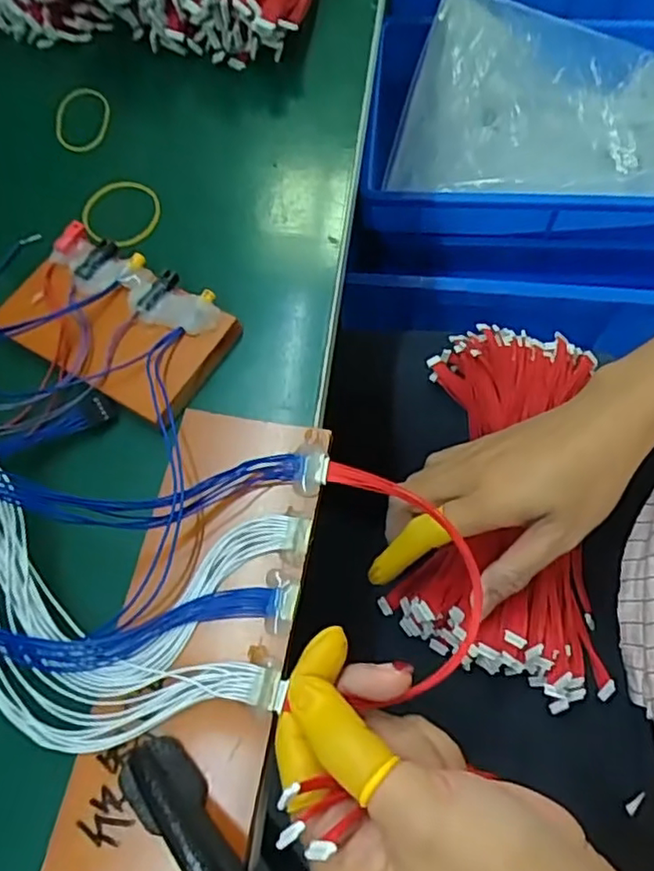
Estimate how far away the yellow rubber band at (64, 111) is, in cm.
40.8
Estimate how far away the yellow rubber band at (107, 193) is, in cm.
37.8
